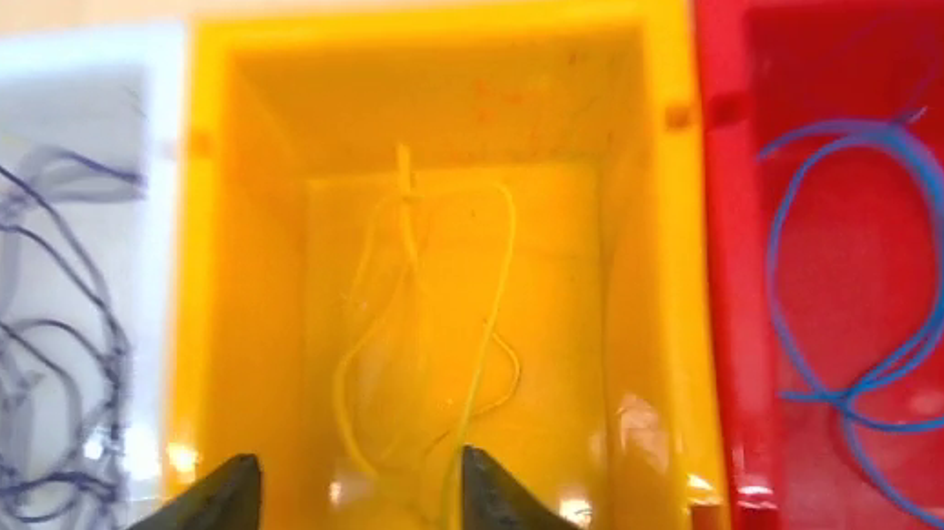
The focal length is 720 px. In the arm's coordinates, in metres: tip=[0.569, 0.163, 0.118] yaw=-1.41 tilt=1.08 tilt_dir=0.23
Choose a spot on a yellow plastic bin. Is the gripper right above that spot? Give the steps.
Yellow plastic bin: at (443, 246)
Where the gripper would land: (405, 486)
Error right in the picture ≈ 0.015 m
Error up in the picture ≈ 0.078 m
Picture right, in the arm's axes = (cos(yaw), sin(yaw)) = (cos(-1.41), sin(-1.41)) = (0.160, -0.987)
Picture up, in the arm's axes = (-sin(yaw), cos(yaw)) = (0.987, 0.160)
Move = error right × picture right + error up × picture up = 0.015 × (0.160, -0.987) + 0.078 × (0.987, 0.160) = (0.079, -0.002) m
Goal = tip + move = (0.569, 0.163) + (0.079, -0.002) = (0.648, 0.161) m
Length of the move = √(0.079² + (-0.002)²) = 0.079 m
Lined up (within 0.02 m)? 0.079 ≥ 0.02, so no
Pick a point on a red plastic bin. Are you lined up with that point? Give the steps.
Red plastic bin: at (800, 50)
Where the gripper would land: (405, 486)
Error right in the picture ≈ 0.106 m
Error up in the picture ≈ 0.100 m
Picture right, in the arm's axes = (cos(yaw), sin(yaw)) = (cos(-1.41), sin(-1.41)) = (0.160, -0.987)
Picture up, in the arm's axes = (-sin(yaw), cos(yaw)) = (0.987, 0.160)
Move = error right × picture right + error up × picture up = 0.106 × (0.160, -0.987) + 0.100 × (0.987, 0.160) = (0.116, -0.089) m
Goal = tip + move = (0.569, 0.163) + (0.116, -0.089) = (0.685, 0.074) m
Length of the move = √(0.116² + (-0.089)²) = 0.146 m
Lined up (within 0.02 m)? 0.146 ≥ 0.02, so no
